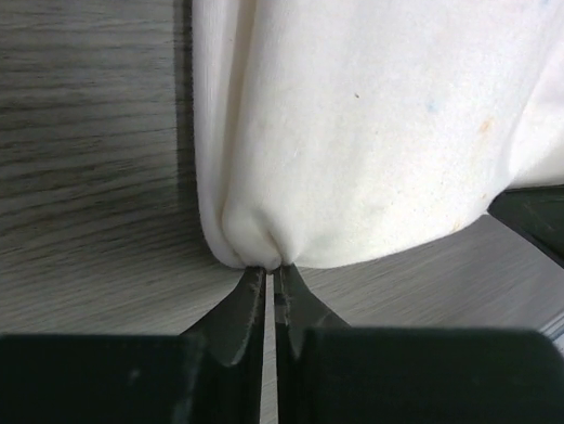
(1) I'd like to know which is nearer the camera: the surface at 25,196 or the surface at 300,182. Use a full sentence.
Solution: Weighing the surface at 25,196 against the surface at 300,182 for camera distance, the nearer is the surface at 25,196.
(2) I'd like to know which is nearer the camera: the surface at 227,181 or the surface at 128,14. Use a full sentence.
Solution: Weighing the surface at 227,181 against the surface at 128,14 for camera distance, the nearer is the surface at 128,14.
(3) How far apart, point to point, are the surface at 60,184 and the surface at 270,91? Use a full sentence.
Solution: Going straight from the surface at 60,184 to the surface at 270,91 covers 2.2 inches.
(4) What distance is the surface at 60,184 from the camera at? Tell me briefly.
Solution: The depth at the surface at 60,184 is 3.9 inches.
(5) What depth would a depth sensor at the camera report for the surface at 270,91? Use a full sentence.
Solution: Looking through the camera, the surface at 270,91 is about 4.2 inches away.
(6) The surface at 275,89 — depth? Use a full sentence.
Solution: The image puts the surface at 275,89 at a depth of 4.2 inches.
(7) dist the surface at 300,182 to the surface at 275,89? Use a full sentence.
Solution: The distance separating the surface at 300,182 and the surface at 275,89 is roughly 1.1 inches.
